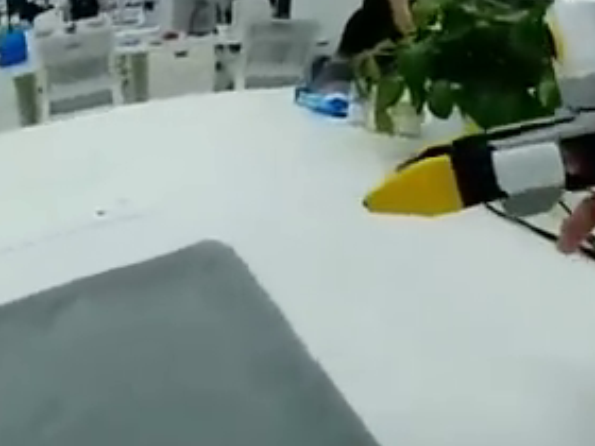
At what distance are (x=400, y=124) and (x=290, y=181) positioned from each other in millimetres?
294

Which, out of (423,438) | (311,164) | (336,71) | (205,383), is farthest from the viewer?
(336,71)

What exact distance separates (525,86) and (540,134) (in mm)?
412

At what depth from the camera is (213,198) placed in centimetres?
52.7

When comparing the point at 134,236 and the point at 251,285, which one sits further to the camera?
the point at 134,236

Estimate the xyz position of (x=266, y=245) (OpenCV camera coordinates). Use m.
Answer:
(-0.029, 0.021, 0.431)

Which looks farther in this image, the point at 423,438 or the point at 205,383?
the point at 205,383

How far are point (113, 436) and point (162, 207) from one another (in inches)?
12.31

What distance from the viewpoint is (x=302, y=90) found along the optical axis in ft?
3.194

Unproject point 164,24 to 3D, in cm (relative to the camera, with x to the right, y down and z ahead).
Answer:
(-105.8, -159.9, 323.8)

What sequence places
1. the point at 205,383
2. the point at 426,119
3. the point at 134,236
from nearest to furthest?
the point at 205,383 < the point at 134,236 < the point at 426,119

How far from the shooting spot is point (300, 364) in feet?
0.962

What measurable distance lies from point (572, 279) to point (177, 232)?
1.360 ft

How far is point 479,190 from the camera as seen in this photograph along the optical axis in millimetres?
219

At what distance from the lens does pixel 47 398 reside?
0.252 meters

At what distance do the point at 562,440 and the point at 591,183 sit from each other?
0.169 meters

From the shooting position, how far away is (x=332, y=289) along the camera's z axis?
0.372 metres

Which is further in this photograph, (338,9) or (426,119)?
(338,9)

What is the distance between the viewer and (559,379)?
11.06 inches

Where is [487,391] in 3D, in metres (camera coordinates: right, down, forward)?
(0.129, 0.112, 0.272)

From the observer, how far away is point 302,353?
303 mm

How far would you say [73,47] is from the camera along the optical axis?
225.2cm

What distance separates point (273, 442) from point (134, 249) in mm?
255
